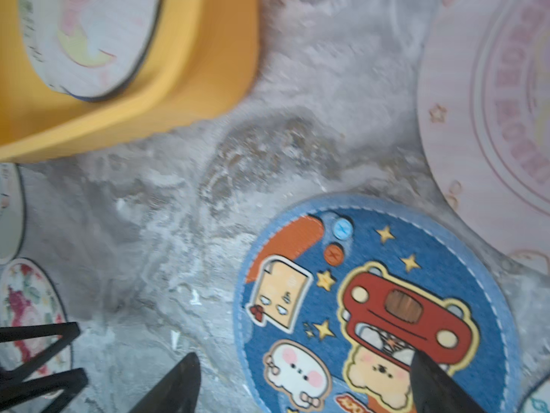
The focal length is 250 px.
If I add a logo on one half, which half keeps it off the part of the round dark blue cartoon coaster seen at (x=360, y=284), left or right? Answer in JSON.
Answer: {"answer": "left"}
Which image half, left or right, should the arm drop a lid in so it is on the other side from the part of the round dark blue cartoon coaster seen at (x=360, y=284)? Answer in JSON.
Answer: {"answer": "left"}
